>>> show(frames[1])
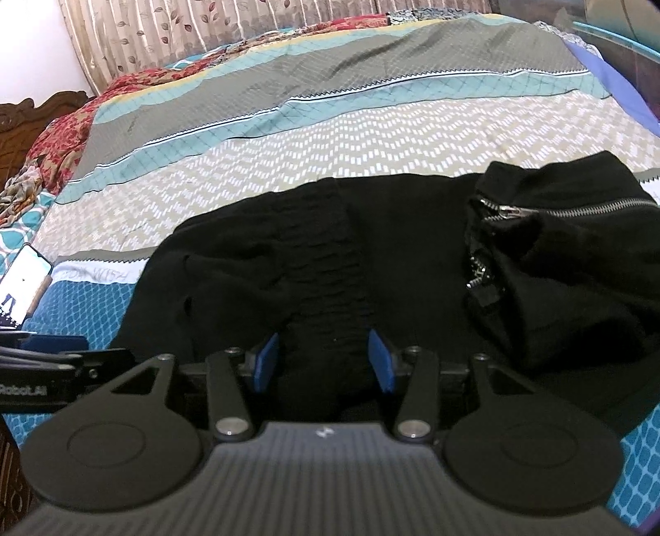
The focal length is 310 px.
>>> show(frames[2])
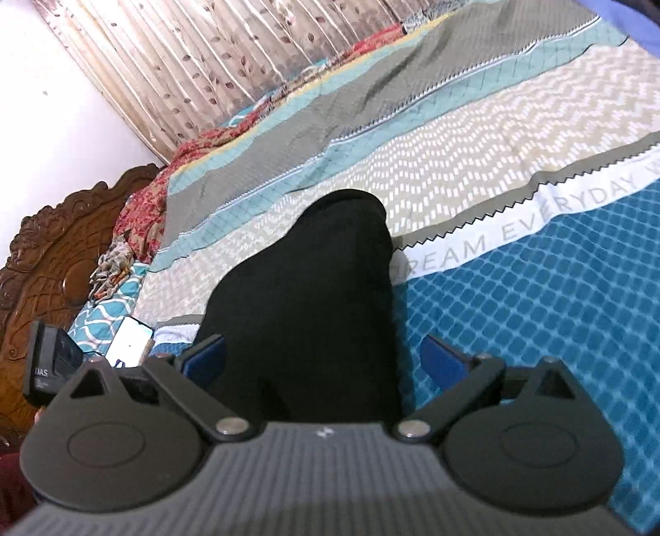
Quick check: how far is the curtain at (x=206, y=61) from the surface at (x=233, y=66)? Approximately 15.9 cm.
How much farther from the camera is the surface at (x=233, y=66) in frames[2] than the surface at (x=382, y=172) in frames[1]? 85.6 cm.
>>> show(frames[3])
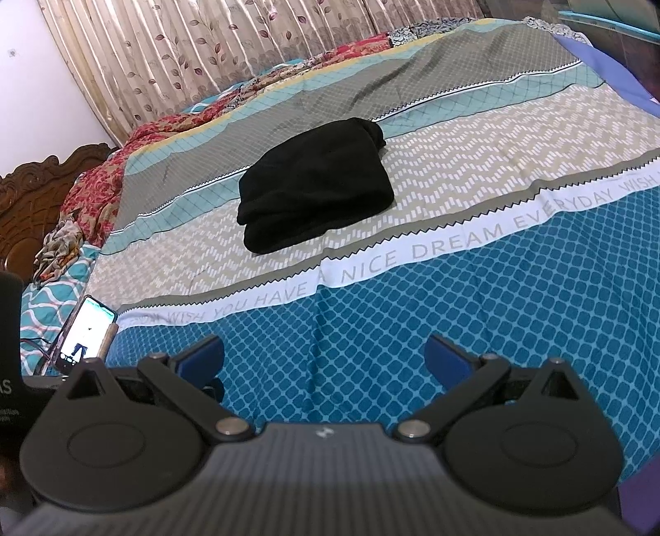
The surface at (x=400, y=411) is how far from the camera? Approximately 20.0 cm.
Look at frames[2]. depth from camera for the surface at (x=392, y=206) Approximately 37.4 cm.
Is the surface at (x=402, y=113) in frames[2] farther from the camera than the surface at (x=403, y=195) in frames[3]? Yes.
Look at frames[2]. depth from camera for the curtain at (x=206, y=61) Approximately 115.9 cm.
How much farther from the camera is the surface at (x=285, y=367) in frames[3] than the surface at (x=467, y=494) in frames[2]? 23.7 cm.
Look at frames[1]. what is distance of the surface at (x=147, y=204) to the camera Approximately 44.3 cm.
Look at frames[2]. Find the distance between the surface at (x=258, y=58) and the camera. Approximately 113.1 cm.
